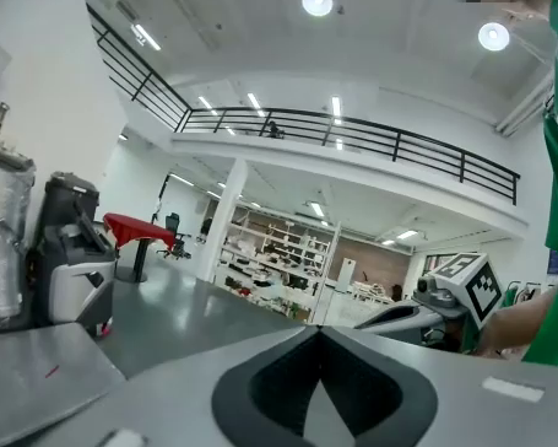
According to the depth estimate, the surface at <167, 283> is 2.71 m from the camera.
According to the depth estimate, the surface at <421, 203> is 2.43 m from the camera.
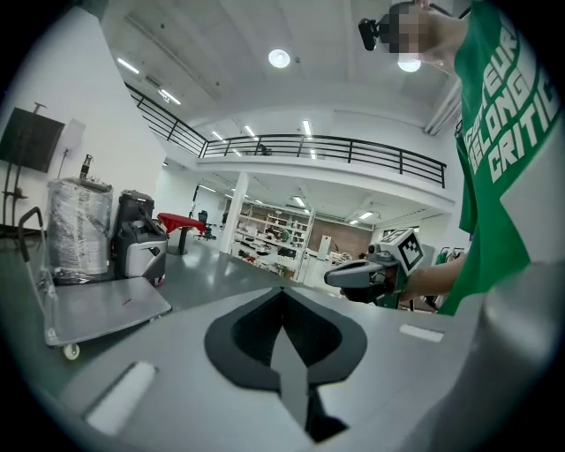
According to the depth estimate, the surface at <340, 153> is 2.95 m from the camera.
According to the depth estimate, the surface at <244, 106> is 3.89 m from the camera.
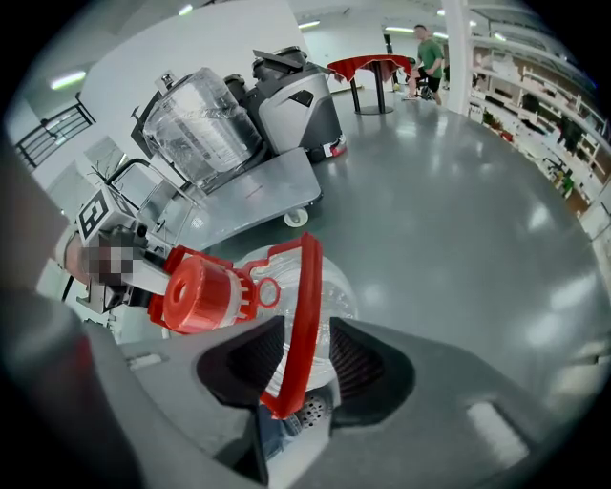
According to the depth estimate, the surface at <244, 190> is 0.85 m from the camera.
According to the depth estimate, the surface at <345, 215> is 0.73 m from the camera.
